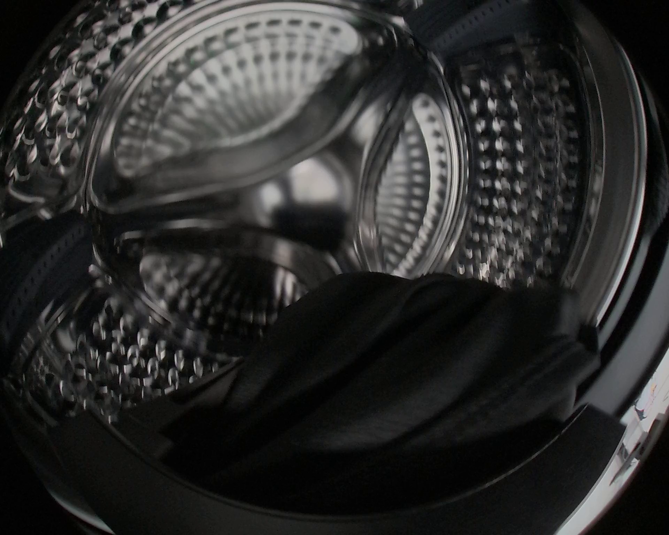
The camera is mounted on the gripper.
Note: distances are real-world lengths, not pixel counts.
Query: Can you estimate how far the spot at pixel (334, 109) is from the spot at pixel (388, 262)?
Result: 0.184 metres
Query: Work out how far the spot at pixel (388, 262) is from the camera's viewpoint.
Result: 0.233 metres
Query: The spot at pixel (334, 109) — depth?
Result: 0.123 metres
